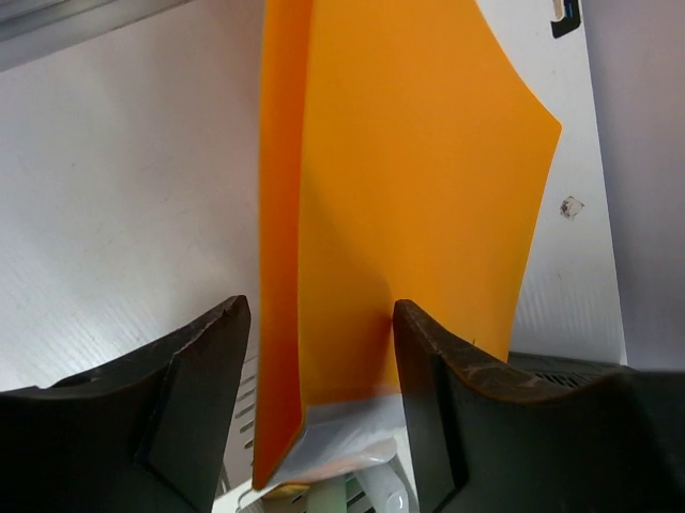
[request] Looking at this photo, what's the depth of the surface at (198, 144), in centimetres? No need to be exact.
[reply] 26 cm
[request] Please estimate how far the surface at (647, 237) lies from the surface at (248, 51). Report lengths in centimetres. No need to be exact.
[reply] 42 cm
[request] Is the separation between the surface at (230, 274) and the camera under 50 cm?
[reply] yes
